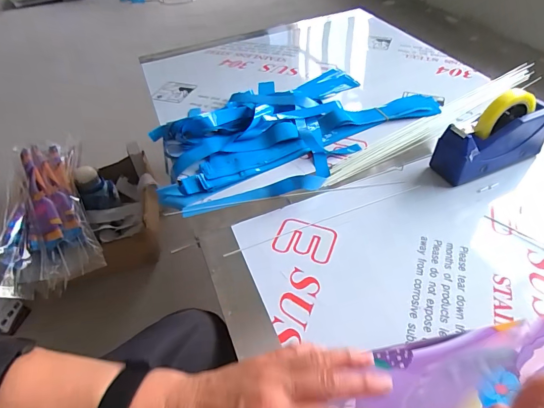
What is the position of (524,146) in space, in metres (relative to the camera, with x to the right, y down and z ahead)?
(0.456, -0.105, 0.638)

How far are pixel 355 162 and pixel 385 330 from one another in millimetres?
337

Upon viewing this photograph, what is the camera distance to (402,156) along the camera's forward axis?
0.704 m

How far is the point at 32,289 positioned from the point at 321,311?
0.749m

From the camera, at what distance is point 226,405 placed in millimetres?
257

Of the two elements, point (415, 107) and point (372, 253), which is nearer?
point (372, 253)

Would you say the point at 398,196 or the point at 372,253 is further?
the point at 398,196

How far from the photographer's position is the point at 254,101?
82.8 centimetres

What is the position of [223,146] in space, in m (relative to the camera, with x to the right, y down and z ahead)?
(-0.097, -0.118, 0.740)

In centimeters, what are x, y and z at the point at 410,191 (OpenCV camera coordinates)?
(24.5, -2.3, 63.6)

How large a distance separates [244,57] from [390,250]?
803 millimetres

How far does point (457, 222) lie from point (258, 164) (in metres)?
0.367

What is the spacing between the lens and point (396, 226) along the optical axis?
57.9 centimetres

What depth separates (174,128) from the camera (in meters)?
0.795

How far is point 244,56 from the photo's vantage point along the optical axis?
1108mm

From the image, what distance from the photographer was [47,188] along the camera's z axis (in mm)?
1102

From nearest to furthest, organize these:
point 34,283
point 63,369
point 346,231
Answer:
point 63,369, point 346,231, point 34,283

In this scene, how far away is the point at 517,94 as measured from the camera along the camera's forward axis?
57.2 centimetres

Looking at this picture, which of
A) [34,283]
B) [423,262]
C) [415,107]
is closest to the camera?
[423,262]

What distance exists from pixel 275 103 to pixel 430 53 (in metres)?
0.529

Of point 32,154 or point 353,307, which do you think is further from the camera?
point 32,154

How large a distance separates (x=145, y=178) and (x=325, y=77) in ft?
2.195

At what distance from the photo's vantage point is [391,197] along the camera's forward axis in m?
0.630
